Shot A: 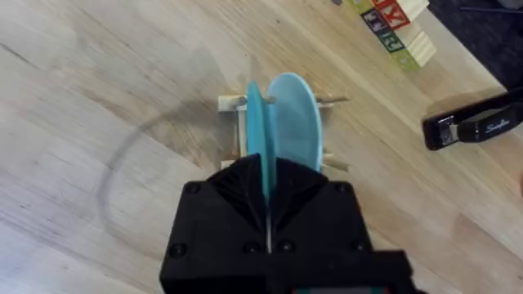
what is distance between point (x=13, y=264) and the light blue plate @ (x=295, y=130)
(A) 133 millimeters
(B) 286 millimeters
B
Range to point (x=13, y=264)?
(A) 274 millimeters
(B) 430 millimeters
A
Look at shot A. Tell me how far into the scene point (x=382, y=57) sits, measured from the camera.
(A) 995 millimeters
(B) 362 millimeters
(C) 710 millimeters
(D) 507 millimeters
B
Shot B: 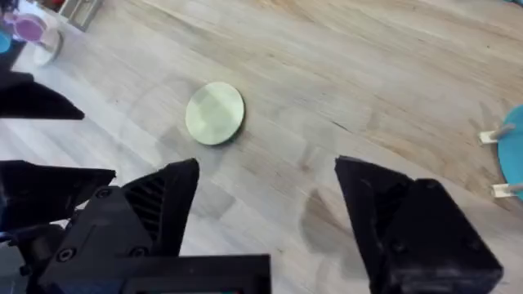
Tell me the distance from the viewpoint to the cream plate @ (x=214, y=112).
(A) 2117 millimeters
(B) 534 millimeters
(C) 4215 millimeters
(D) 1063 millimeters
B
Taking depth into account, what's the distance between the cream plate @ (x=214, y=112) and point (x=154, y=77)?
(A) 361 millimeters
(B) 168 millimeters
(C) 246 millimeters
B
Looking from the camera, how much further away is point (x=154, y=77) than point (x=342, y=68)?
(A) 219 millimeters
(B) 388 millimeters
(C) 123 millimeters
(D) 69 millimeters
C
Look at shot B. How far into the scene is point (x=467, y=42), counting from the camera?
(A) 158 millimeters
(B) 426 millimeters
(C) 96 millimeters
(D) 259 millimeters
B
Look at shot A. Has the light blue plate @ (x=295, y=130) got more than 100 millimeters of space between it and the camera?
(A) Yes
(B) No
A
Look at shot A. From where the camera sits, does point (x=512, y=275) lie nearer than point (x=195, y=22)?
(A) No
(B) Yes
A
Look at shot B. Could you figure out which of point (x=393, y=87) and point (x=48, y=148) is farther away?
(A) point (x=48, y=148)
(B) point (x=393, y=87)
A
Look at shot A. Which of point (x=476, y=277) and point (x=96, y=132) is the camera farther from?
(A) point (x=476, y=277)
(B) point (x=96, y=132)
A
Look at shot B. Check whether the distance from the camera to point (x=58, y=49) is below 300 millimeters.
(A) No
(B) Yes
A
